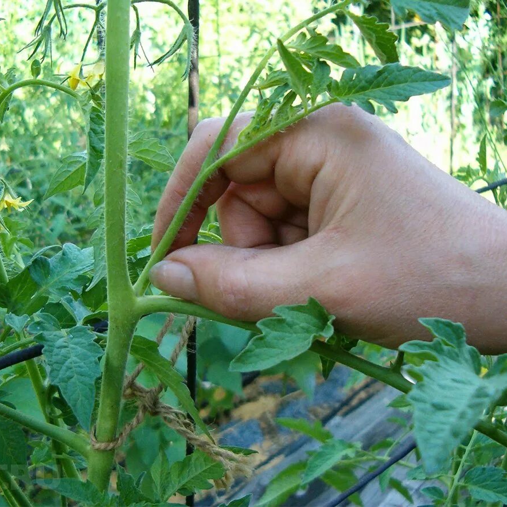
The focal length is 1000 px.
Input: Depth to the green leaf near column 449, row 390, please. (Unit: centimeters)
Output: Around 37.9 centimeters
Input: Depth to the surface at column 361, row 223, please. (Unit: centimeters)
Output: Around 47.9 centimeters
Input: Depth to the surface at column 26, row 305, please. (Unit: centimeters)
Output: Around 52.5 centimeters
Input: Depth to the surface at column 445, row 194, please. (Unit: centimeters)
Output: Around 48.6 centimeters
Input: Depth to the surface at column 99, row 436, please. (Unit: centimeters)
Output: Around 50.0 centimeters
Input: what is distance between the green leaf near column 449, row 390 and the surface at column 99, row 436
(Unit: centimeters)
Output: Around 19.5 centimeters
